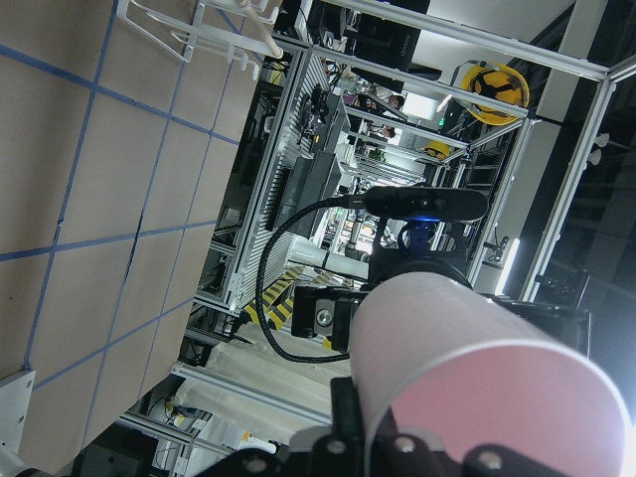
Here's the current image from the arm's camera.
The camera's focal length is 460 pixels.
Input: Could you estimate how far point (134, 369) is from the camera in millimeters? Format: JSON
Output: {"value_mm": 1122}
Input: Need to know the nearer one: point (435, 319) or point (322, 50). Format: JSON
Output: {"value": "point (435, 319)"}
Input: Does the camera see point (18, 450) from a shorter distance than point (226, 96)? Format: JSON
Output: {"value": true}
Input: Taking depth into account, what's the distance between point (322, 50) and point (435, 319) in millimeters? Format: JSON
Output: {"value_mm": 1880}
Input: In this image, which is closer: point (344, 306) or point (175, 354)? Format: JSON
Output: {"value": "point (344, 306)"}
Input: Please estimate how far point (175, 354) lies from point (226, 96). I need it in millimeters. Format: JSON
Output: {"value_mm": 784}
